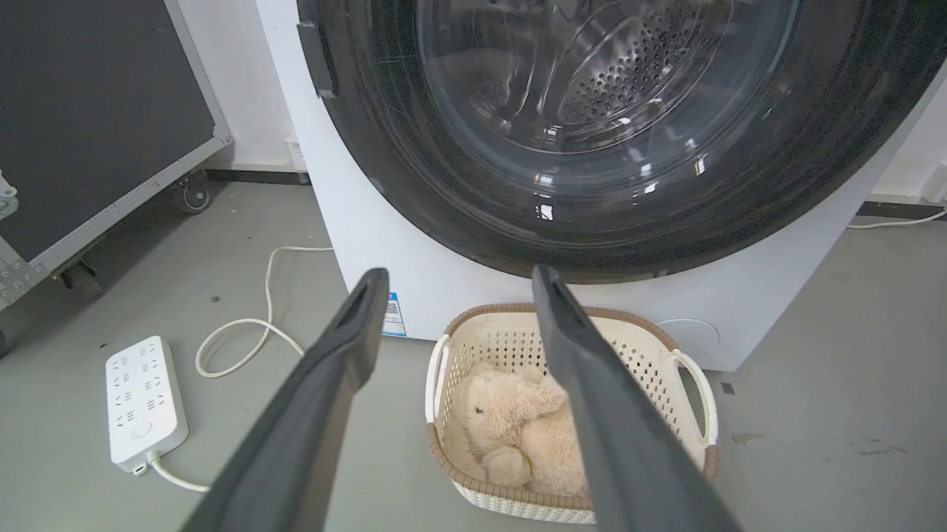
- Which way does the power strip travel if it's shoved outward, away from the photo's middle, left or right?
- Left
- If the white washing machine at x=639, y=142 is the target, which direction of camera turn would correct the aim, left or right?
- Right
